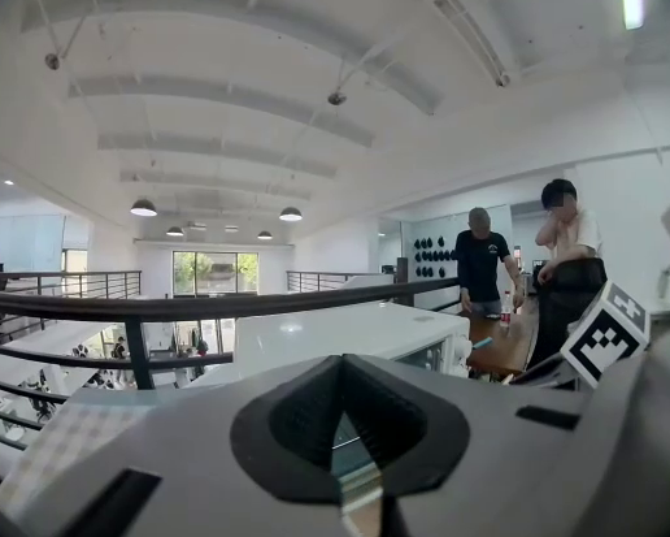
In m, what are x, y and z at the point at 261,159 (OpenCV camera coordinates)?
(-1.562, -2.295, 3.647)

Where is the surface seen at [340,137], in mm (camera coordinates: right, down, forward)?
(104, -2326, 3051)

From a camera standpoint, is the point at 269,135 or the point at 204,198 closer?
the point at 269,135

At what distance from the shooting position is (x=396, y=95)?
2.168 m

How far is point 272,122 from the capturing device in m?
2.796

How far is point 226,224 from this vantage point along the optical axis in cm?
549.5

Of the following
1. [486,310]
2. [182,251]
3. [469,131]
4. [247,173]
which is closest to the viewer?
[486,310]

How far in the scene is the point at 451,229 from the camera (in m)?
3.999

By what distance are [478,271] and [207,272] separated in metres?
6.486

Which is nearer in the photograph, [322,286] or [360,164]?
[360,164]

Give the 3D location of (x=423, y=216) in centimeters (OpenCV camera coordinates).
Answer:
(214.7, -123.4, 438.0)

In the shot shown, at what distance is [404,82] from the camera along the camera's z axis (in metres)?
1.879

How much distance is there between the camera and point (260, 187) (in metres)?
4.762

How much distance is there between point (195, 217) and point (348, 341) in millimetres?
6782

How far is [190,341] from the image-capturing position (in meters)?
5.564

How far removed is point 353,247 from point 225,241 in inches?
155.82

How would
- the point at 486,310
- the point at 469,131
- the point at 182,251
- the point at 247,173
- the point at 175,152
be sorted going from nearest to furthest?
the point at 486,310
the point at 469,131
the point at 175,152
the point at 247,173
the point at 182,251

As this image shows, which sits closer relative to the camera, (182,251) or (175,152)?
(175,152)

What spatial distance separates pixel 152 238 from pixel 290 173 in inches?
184.11

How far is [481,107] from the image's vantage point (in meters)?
1.727

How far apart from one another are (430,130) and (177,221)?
6861mm

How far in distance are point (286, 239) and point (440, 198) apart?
16.257 ft

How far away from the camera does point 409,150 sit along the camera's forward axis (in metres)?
2.812
